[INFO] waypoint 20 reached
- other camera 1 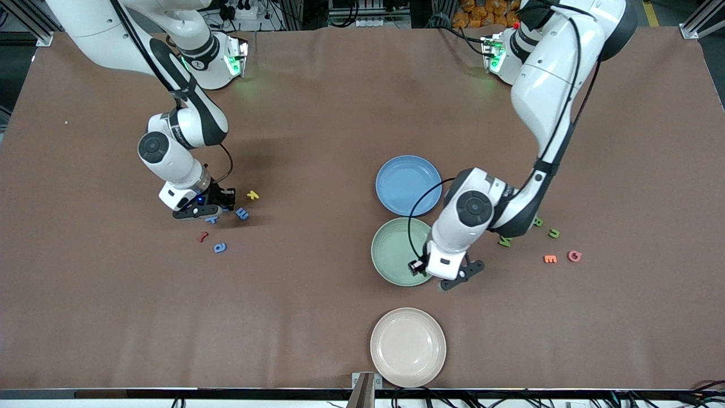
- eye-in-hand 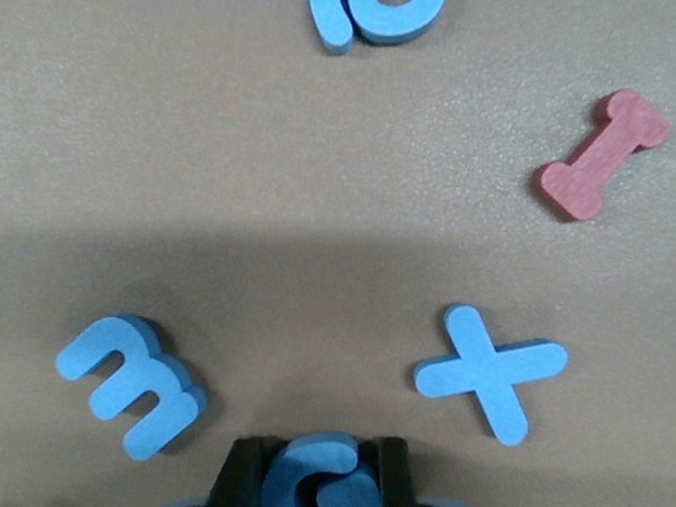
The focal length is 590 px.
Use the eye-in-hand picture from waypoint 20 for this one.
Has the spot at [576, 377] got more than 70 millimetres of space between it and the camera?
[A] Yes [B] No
A
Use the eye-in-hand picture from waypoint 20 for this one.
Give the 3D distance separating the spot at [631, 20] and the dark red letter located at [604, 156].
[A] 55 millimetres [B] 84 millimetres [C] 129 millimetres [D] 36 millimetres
D
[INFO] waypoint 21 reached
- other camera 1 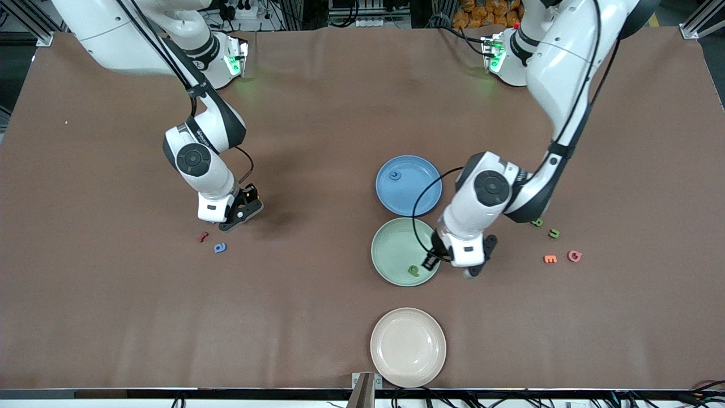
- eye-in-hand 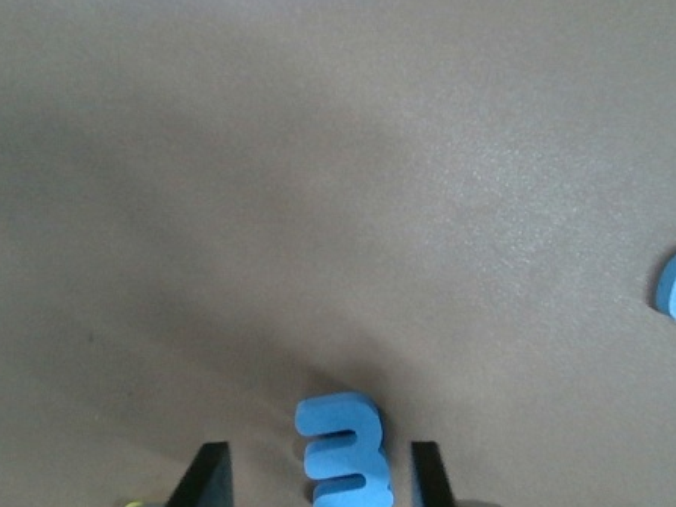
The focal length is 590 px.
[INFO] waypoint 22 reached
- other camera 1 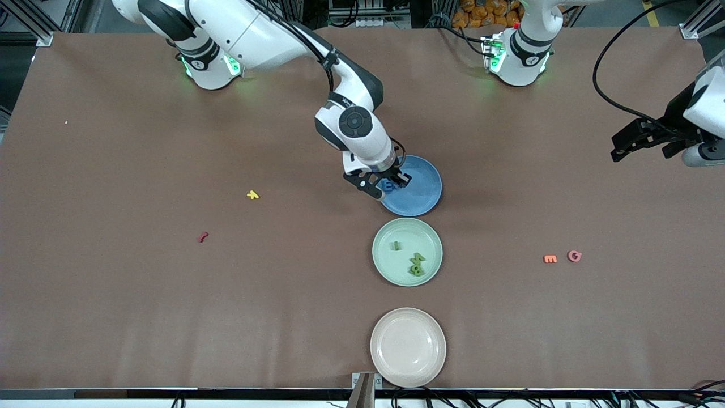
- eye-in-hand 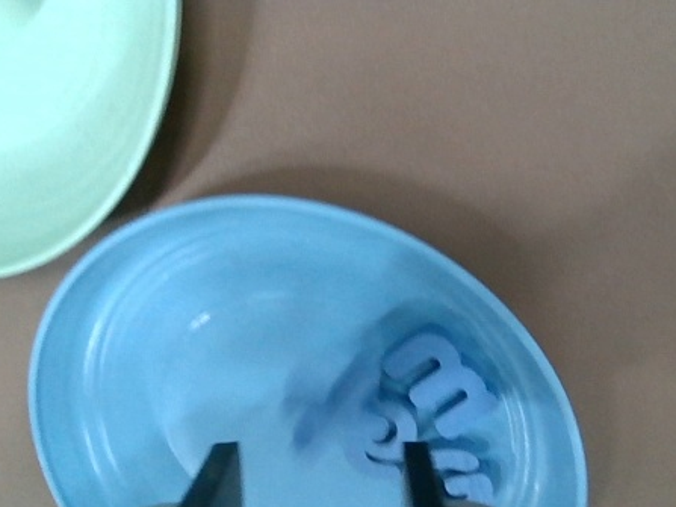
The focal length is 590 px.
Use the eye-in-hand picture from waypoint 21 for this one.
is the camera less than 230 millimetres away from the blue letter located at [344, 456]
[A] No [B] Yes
B
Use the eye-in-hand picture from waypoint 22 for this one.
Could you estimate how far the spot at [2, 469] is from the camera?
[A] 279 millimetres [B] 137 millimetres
A
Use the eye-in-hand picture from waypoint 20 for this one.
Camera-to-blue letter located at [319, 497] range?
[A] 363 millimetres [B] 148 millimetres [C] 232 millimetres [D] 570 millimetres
B
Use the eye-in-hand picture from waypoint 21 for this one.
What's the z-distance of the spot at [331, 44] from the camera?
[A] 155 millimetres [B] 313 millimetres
A
